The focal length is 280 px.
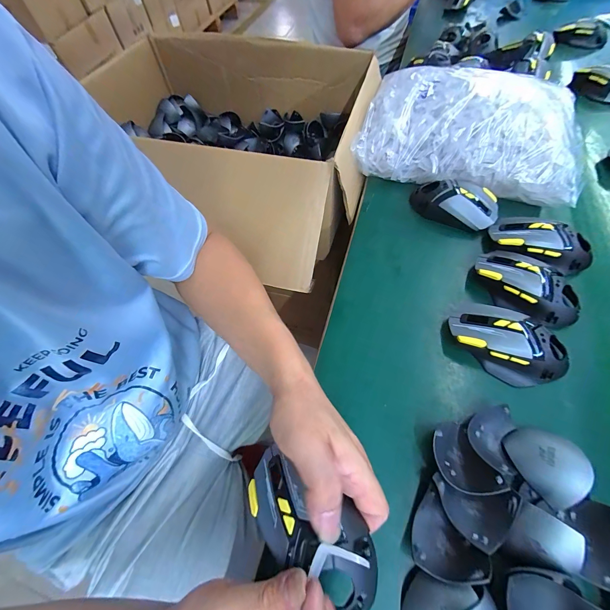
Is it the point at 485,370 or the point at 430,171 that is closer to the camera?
the point at 485,370

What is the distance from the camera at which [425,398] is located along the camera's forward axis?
0.983ft

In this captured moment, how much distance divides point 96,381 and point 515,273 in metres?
0.45

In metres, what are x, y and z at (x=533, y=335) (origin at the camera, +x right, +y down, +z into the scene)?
(0.232, 0.031, 0.287)

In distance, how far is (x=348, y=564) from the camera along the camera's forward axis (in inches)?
7.47

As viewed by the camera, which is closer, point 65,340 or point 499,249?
point 65,340

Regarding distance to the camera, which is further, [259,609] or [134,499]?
[134,499]

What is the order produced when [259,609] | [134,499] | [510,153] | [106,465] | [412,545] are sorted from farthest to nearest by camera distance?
[510,153] > [134,499] > [106,465] > [412,545] > [259,609]

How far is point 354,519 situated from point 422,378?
6.14 inches

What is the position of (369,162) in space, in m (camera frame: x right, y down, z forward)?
(0.102, -0.226, 0.446)

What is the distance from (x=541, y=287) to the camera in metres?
0.31

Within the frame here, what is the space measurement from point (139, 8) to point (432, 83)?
249.2cm

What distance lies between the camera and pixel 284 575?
0.18 meters

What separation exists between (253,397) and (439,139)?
18.33 inches

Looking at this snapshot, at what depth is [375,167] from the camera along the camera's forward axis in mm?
453

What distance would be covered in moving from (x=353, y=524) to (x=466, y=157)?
463mm

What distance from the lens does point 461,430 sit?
28.4 cm

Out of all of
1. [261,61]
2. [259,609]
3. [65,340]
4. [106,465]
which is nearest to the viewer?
[259,609]

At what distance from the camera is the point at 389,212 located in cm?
45.1

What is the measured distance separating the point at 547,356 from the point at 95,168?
0.43m

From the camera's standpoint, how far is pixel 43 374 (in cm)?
22.5

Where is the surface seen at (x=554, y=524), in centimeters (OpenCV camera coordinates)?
(19.1, 16.8, 21.6)

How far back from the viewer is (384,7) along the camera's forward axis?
800mm
